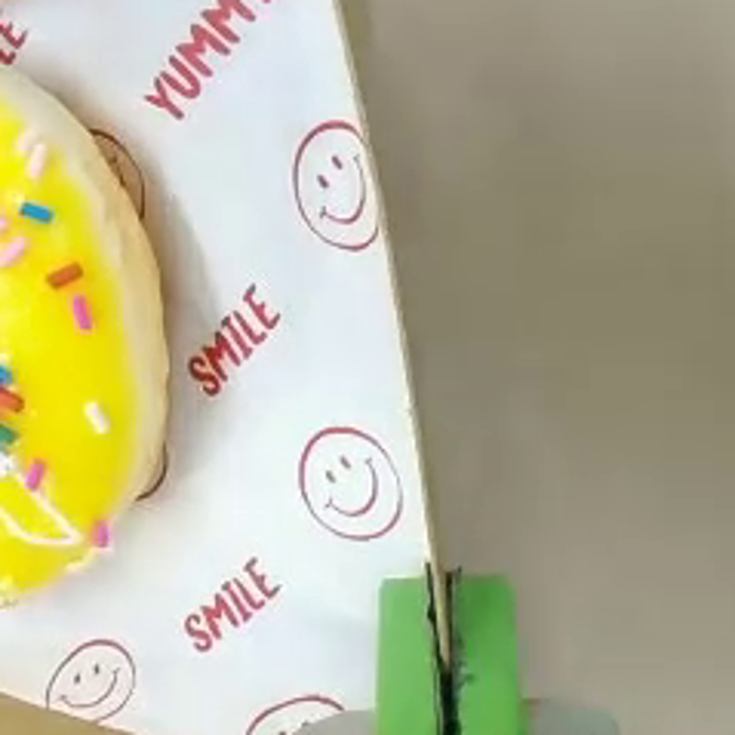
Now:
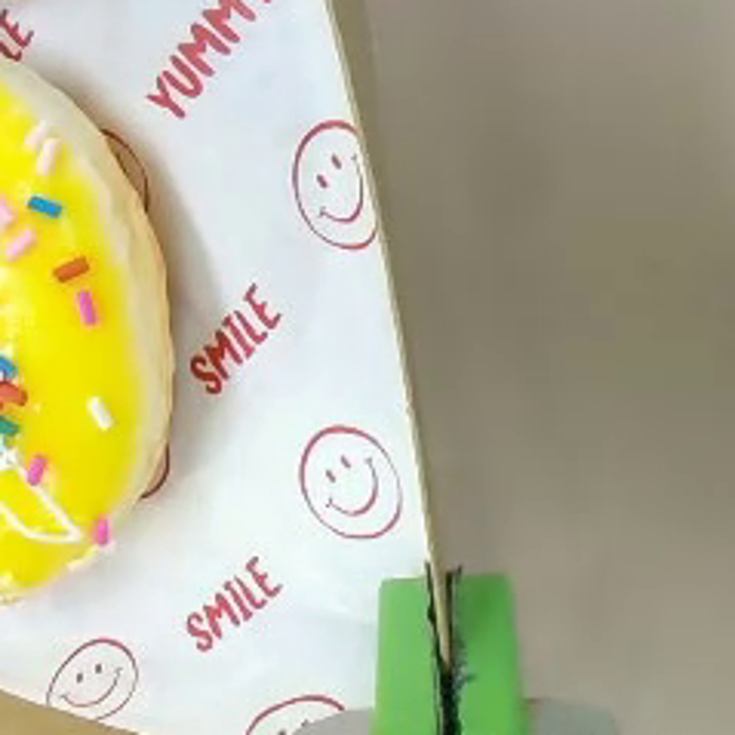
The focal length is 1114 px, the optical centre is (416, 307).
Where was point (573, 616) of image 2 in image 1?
[599, 617]
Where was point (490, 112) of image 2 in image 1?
[525, 115]
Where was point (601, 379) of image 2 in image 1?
[632, 383]
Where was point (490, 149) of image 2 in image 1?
[524, 152]
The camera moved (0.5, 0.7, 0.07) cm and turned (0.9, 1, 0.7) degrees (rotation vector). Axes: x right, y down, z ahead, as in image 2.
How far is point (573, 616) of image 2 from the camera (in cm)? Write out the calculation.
Match in image 1: (599, 617)
Lens distortion: too large to triangulate
Depth: about 43.2 cm
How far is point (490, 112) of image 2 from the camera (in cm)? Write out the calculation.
Match in image 1: (525, 115)
Lens distortion: small
Corrected for the turn = (525, 115) rotated by (-0.9, -1, -0.7) degrees = (503, 132)
Disparity in y = 132 - 112 = 20 px
Pixels from centre = 132 - 307 = -175 px
Depth = (focal length * move down - pixels from centre * move ahead) / disparity = (1114 * 0.7 - (-175) * 0.07) / 20 = (779.8 - (-12.25)) / 20 = 792.05 / 20 = 39.6 cm
